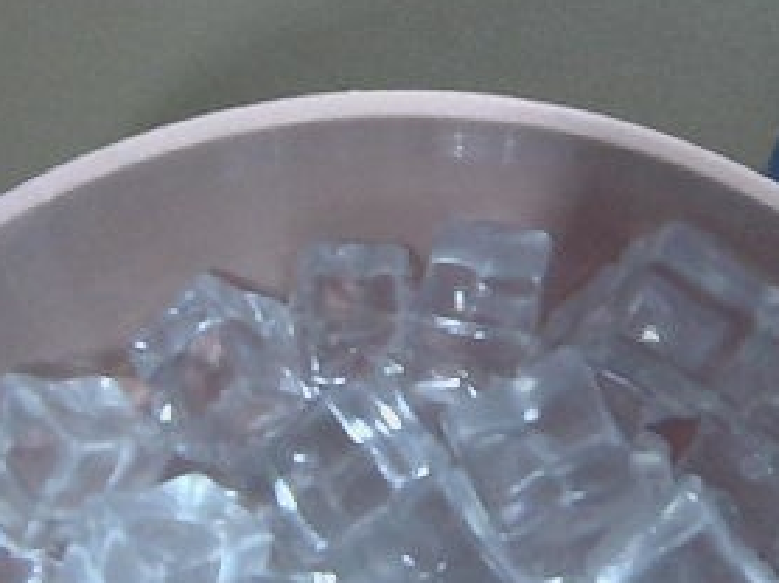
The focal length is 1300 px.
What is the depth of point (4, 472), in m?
0.20
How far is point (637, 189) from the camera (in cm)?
17.7
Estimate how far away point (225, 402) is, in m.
0.21
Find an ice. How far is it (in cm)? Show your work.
Position in the image: (51, 444)
Edge pixels: (11, 373), (81, 504)
Span in the image = √((81 − 11)² + (504 − 373)²) = 149 px
True span ≈ 2.3 cm
Distance from the camera = focal length × true span / span in the image = 1300 × 2.3 / 149 = 20.1 cm
